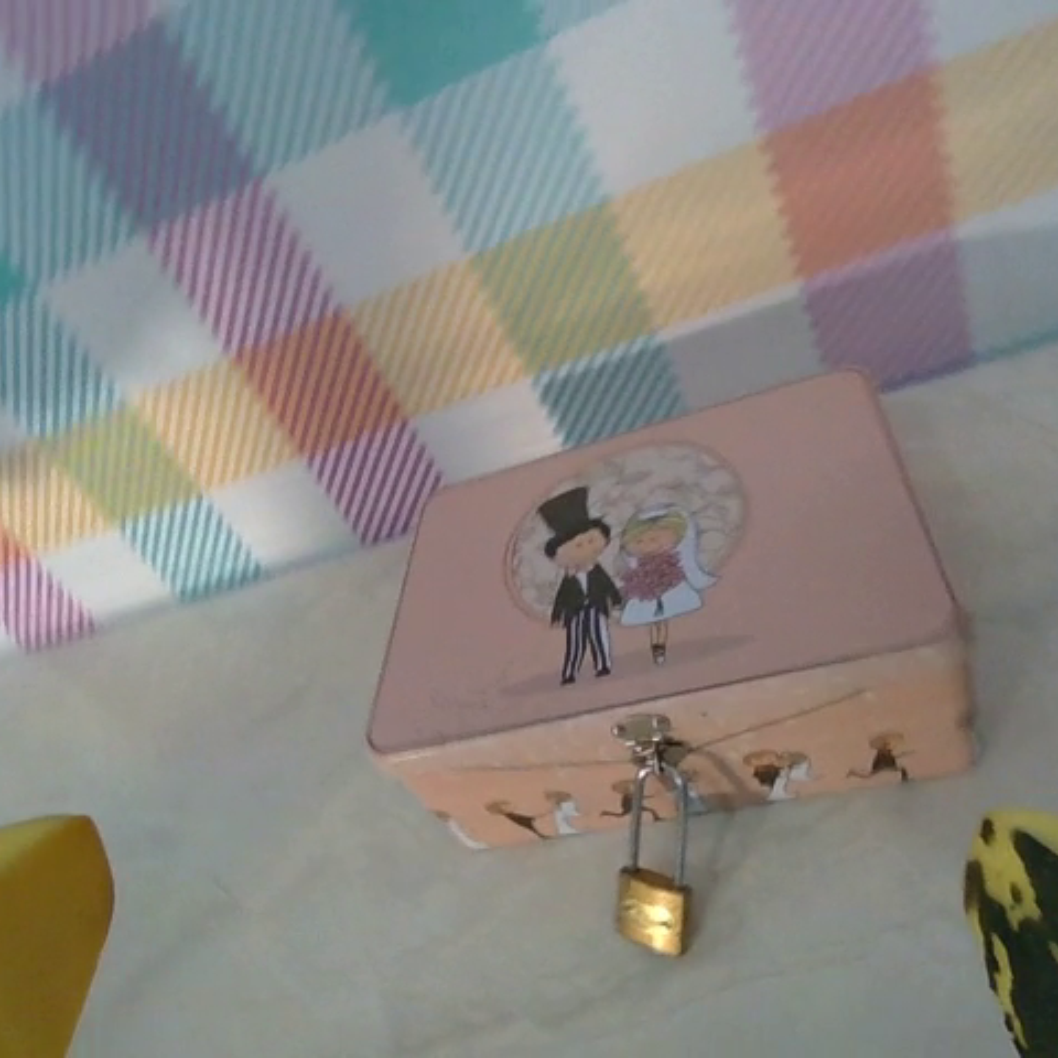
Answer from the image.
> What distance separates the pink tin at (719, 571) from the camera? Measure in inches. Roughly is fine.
14 inches.
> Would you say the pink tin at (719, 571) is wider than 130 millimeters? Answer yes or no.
Yes.
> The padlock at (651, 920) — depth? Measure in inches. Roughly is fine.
13 inches.
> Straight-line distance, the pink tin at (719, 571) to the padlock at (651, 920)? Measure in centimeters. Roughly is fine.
14 centimeters.
